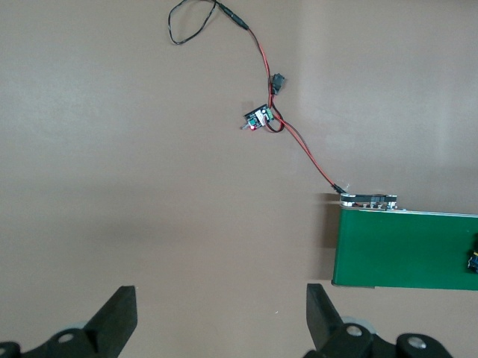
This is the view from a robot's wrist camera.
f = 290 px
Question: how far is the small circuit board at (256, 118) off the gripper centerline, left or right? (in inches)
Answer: Approximately 1.5 in right.

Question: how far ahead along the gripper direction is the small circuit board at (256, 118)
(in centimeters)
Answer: That'd be 41.6 cm.

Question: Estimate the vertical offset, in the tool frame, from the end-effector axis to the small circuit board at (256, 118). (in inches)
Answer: The gripper should go 5.9 in up.

